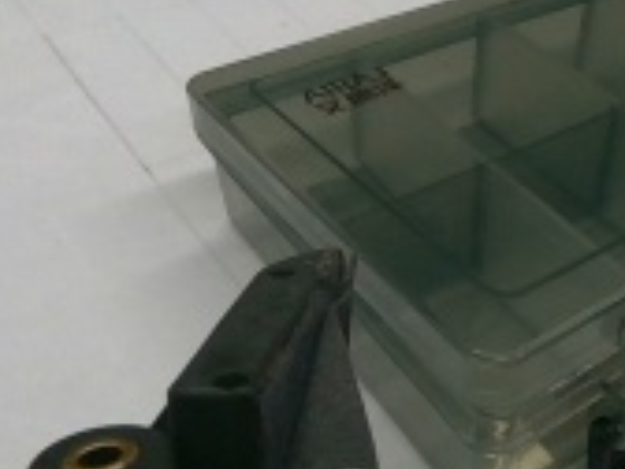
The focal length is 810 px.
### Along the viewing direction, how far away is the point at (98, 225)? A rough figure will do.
Roughly 26 centimeters

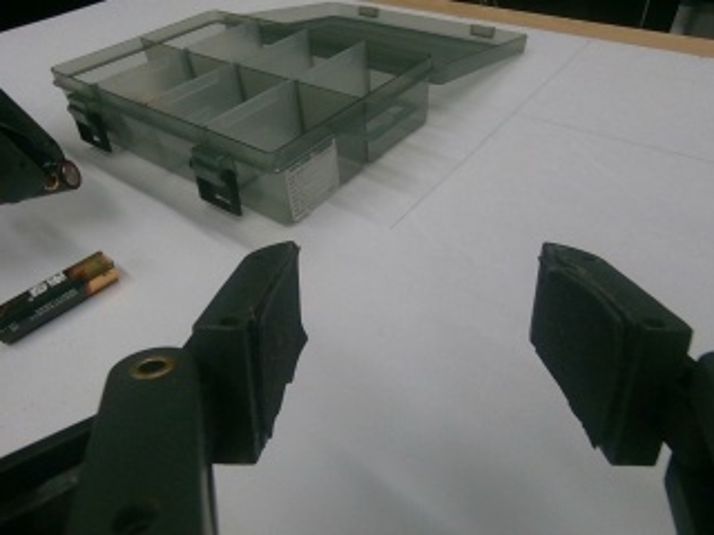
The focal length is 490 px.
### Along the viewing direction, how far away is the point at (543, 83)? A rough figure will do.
Roughly 33 centimeters

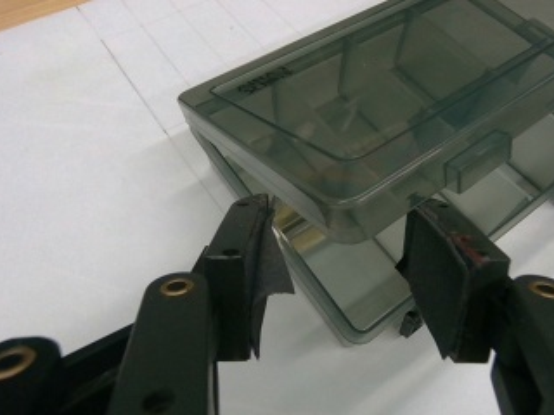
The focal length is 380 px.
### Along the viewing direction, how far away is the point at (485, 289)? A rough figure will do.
Roughly 7 centimeters

